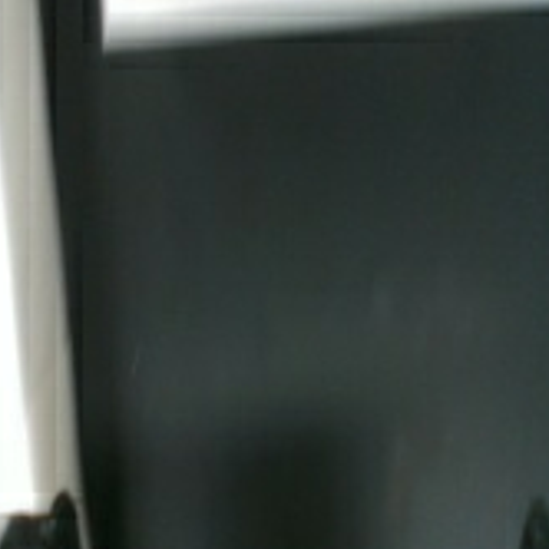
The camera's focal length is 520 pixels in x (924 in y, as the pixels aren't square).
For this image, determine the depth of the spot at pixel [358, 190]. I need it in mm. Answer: 167 mm
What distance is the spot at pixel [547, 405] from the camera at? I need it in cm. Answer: 17.8 cm
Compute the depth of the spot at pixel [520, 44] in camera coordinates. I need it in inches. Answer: 6.3 in
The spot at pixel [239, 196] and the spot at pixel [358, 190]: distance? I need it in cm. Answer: 3.8 cm
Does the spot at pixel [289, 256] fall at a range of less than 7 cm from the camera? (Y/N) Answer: N
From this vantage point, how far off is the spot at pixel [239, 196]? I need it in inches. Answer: 6.6 in
